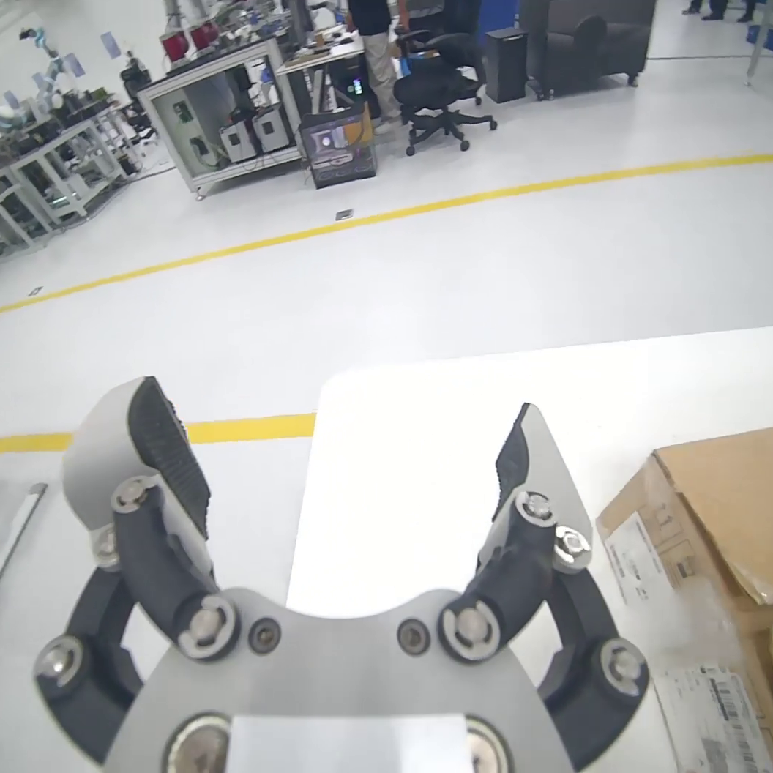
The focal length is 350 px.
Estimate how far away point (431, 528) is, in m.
0.418
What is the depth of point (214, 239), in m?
2.494
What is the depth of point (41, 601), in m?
1.118
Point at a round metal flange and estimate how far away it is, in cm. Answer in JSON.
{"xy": [60, 659], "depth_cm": 6.2}
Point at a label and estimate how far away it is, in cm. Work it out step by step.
Location: (636, 562)
Opposite edges: (619, 526), (653, 605)
Span in the image = √((653 - 619)² + (605 - 526)²) = 86 px
True span ≈ 7.0 cm
Distance = focal length · true span / span in the image = 350 · 7.0 / 86 = 28.5 cm
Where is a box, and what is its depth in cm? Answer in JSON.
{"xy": [714, 535], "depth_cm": 20.6}
